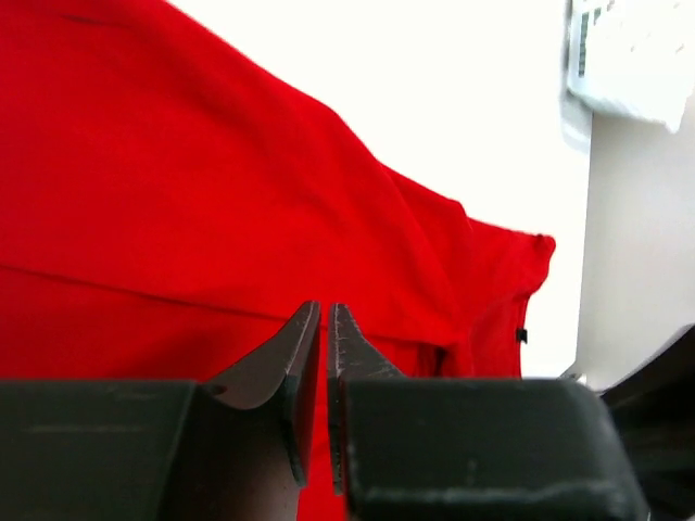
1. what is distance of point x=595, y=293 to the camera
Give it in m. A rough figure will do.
It's 0.72 metres away.
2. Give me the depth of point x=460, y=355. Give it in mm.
Maybe 312 millimetres.
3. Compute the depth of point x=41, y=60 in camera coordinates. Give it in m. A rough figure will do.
Close to 0.13 metres.
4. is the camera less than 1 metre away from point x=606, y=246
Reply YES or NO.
YES
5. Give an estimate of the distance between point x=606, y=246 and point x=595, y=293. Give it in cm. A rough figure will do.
Straight line: 8 centimetres.
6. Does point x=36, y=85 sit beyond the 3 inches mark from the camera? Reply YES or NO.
YES
